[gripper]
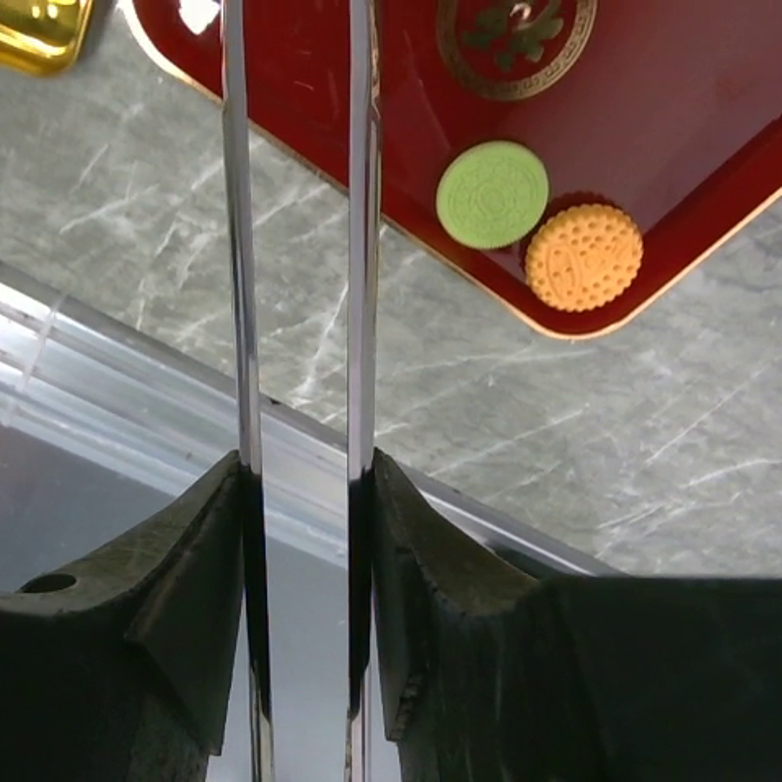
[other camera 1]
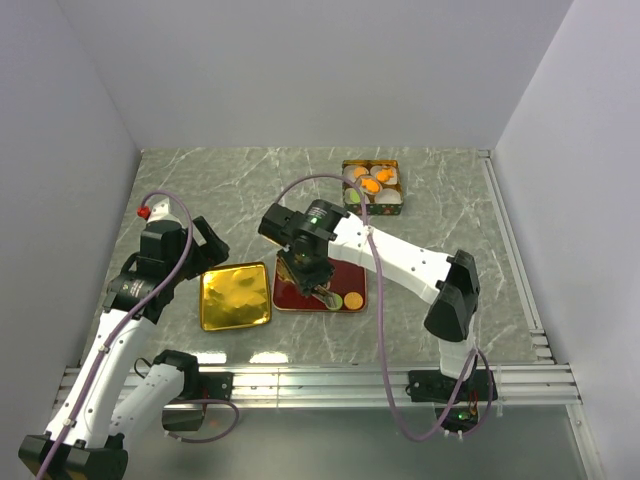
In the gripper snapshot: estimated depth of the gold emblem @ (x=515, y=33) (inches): 9
